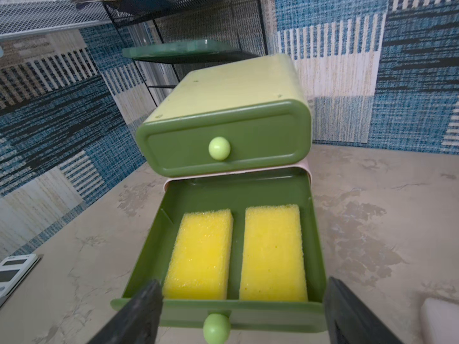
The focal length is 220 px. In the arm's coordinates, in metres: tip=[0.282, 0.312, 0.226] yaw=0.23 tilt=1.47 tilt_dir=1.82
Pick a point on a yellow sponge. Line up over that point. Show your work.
Yellow sponge: at (198, 271)
Going straight down, the gripper lands: below the image
Error right in the image ≈ -0.077 m
Error up in the image ≈ 0.096 m
Image right, in the arm's axes = (cos(yaw), sin(yaw)) = (cos(0.23), sin(0.23)) = (0.974, 0.228)
Image up, in the arm's axes = (-sin(yaw), cos(yaw)) = (-0.228, 0.974)
Move = error right * image right + error up * image up = -0.077 * (0.974, 0.228) + 0.096 * (-0.228, 0.974) = (-0.097, 0.076) m
Target = tip + move = (0.282, 0.312) + (-0.097, 0.076) = (0.185, 0.388) m
Distance to move = sqrt((-0.097)^2 + 0.076^2) = 0.123 m
Lined up before the move (within 0.02 m)? 0.123 >= 0.02, so no
